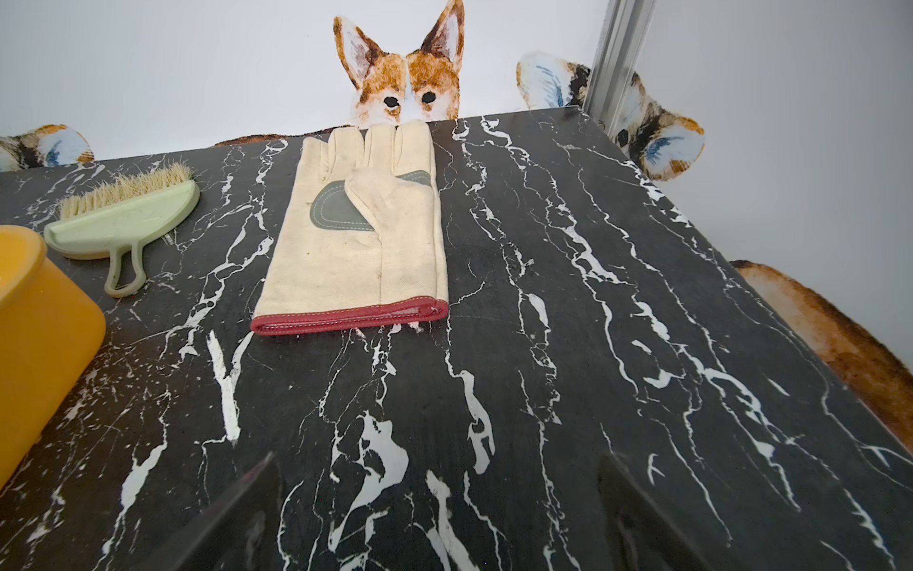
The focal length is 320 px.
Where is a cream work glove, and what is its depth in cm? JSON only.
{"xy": [361, 237], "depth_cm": 25.5}
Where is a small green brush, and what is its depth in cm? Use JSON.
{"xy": [123, 223], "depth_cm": 28.3}
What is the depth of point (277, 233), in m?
0.277
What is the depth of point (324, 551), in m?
0.143
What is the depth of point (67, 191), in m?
0.336
